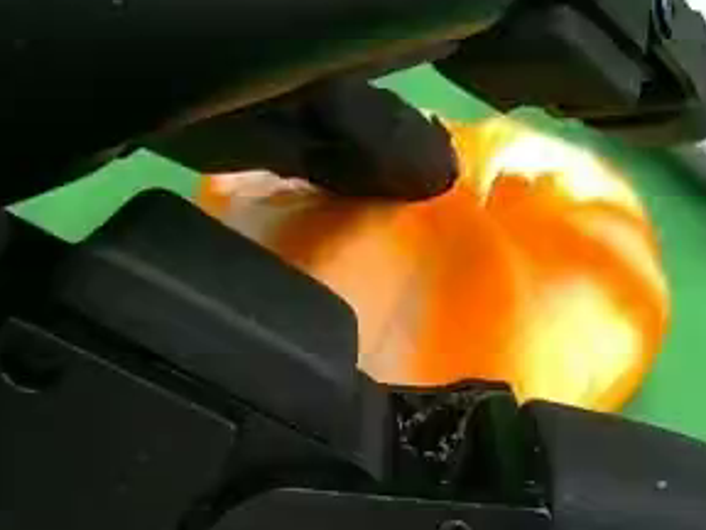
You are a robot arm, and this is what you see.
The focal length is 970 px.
**How far is the spot at pixel (x=28, y=506) from where the picture was taken? Use mm. A rough figure will do. Digits only.**
88

**How much farther into the scene does the spot at pixel (x=699, y=163) lie than the spot at pixel (x=23, y=477)? Use mm. A rough figure will do. Digits only.**
157

**The spot at pixel (x=28, y=437) — depth? Use mm. A rough figure will do. Digits only.**
86

